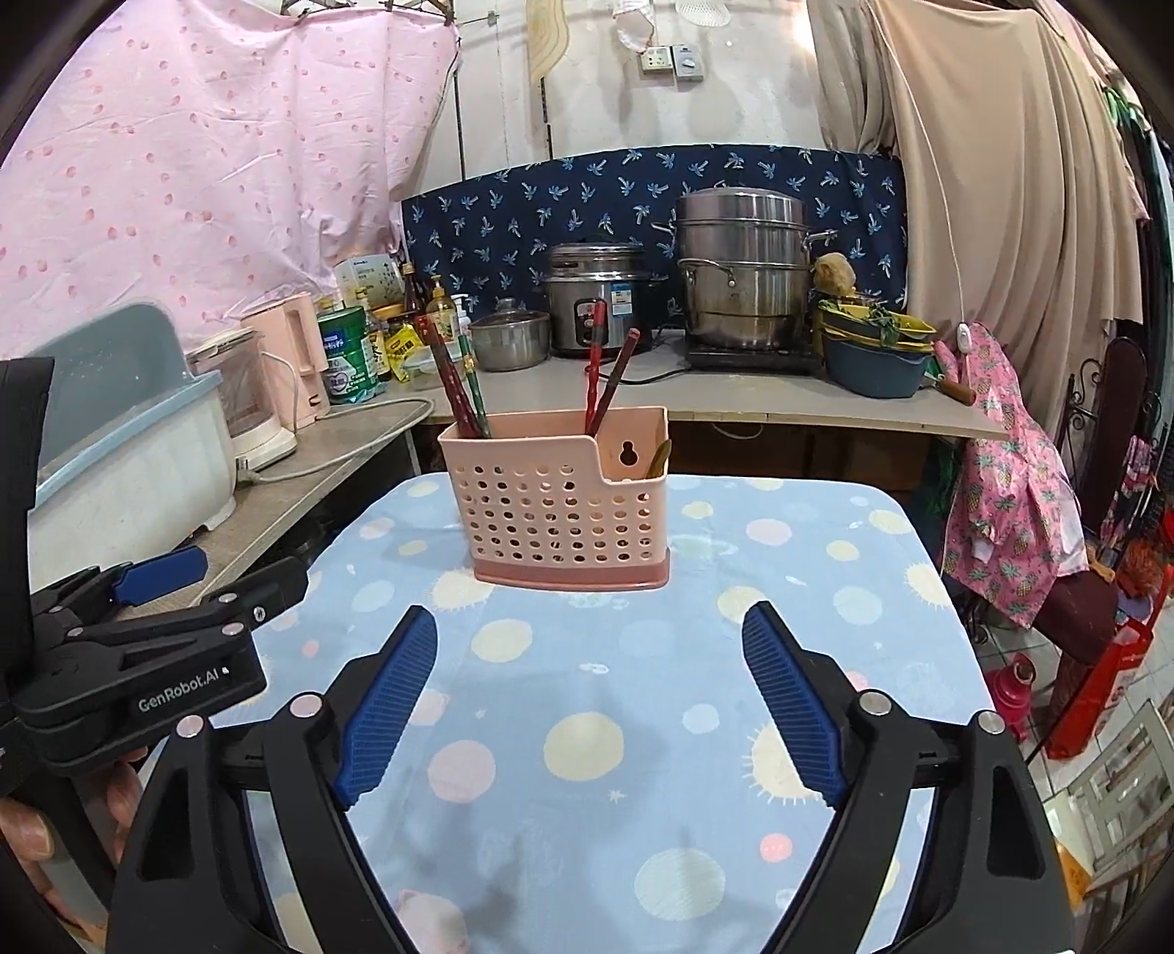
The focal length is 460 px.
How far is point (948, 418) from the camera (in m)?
0.618
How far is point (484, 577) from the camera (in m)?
0.427
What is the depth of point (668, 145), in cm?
91.2
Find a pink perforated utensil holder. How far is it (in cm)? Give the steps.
Pixel: (560, 508)
Opposite edges: (458, 505), (664, 496)
Size in pixels = sqrt((664 - 458)**2 + (505 - 496)**2) = 206 px
True size ~ 17.9 cm
Depth = focal length * true size / size in pixels = 460 * 17.9 / 206 = 40.0 cm
